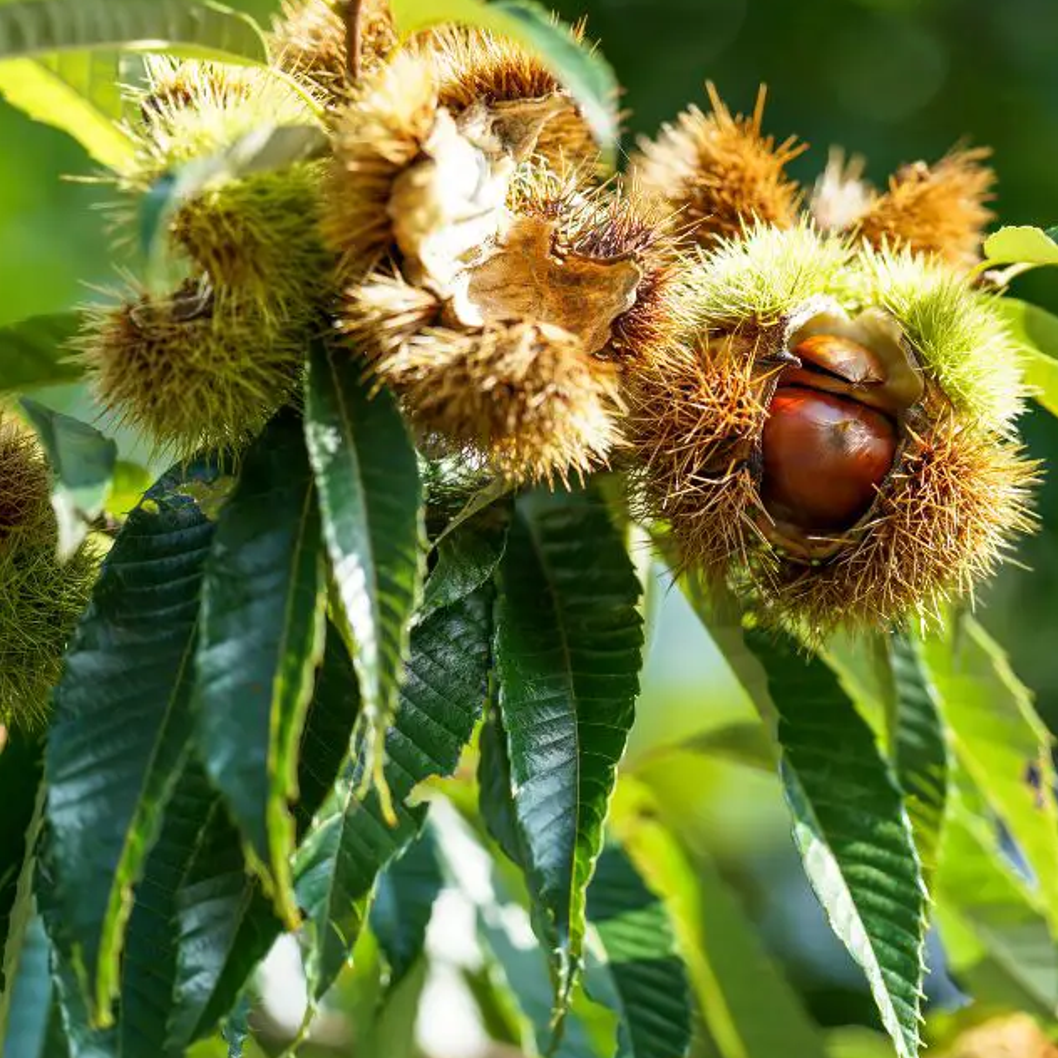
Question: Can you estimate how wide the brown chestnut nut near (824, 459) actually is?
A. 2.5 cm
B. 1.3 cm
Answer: A

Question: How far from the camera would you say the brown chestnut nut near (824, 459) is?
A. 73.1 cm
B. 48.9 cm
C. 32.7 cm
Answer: B

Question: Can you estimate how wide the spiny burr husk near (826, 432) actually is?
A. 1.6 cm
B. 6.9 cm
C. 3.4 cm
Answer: B

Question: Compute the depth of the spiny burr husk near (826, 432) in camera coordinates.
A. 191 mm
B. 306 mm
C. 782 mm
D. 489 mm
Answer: D

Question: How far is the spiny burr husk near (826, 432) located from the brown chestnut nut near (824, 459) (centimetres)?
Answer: 0.5 cm

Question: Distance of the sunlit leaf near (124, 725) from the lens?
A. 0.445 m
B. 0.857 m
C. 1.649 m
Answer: A

